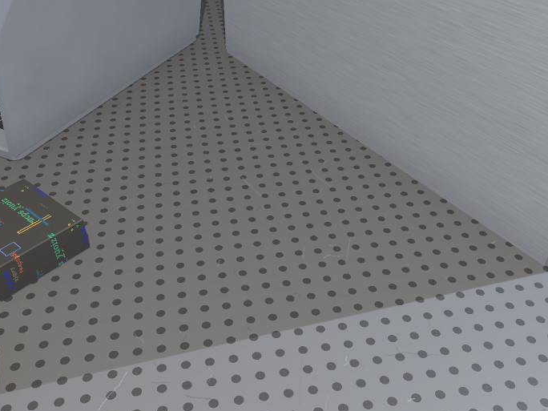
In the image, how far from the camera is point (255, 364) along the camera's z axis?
0.358 m

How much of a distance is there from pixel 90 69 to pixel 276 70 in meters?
0.195

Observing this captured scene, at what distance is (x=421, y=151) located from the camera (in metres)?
0.495

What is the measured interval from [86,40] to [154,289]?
27.2 centimetres

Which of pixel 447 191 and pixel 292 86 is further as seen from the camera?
pixel 292 86

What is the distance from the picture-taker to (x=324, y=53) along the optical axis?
21.99 inches

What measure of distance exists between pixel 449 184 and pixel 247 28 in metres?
0.310

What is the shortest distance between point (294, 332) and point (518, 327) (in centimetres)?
14.8

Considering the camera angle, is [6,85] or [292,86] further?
[292,86]

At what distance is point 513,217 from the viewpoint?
43.7 cm

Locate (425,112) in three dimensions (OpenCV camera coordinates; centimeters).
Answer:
(12.3, -7.6, 47.5)

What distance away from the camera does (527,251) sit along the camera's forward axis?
0.437 meters

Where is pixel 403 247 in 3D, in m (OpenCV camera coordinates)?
(0.099, 0.032, 0.443)

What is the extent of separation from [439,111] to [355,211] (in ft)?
0.338

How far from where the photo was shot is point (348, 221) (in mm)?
467

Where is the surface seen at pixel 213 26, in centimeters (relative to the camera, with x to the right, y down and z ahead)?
(-8.1, -24.1, 78.5)

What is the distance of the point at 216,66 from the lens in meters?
0.687

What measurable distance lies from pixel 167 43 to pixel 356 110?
26.1 cm

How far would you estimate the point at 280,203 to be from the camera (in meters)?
0.484

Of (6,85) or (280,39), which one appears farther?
(280,39)

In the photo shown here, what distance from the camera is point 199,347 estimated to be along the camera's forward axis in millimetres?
368
